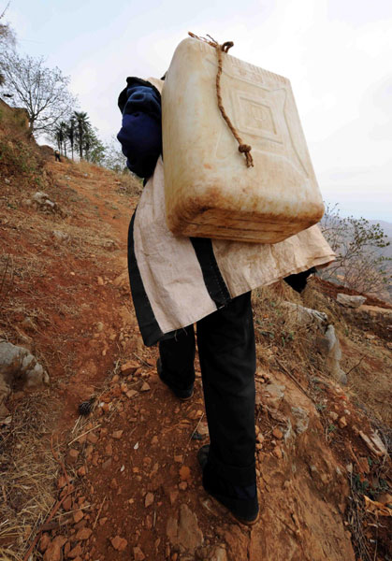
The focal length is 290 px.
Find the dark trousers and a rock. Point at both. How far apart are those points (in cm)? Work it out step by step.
Dark trousers: at (223, 384), depth: about 80.6 cm
Rock: at (331, 353), depth: about 214.0 cm
Difference across the image: about 96.5 cm
Depth difference = 214.0 - 80.6 = 133.4 cm
Straight-line distance = sqrt(difference across the image^2 + depth difference^2) = sqrt(96.5^2 + 133.4^2) = 164.6 cm
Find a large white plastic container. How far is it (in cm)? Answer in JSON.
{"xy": [218, 158], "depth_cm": 55.4}
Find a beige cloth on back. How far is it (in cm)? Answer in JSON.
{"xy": [231, 259], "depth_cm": 71.3}
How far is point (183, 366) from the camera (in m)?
1.107
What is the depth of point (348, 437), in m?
1.228
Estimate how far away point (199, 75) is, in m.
0.604
